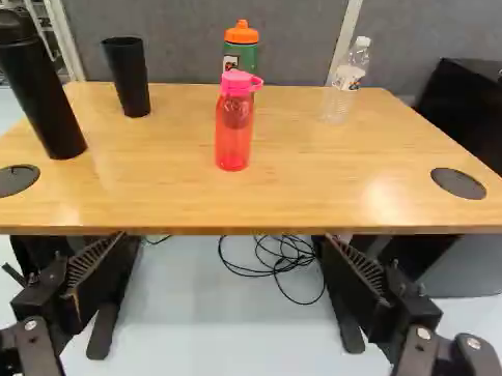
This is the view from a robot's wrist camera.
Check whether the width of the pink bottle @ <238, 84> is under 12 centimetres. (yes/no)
yes
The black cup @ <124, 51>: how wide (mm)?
approx. 74 millimetres
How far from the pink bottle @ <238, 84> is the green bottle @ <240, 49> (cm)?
approx. 16.0 centimetres
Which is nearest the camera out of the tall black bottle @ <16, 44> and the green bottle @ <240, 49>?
the tall black bottle
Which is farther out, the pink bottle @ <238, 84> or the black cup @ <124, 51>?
the black cup
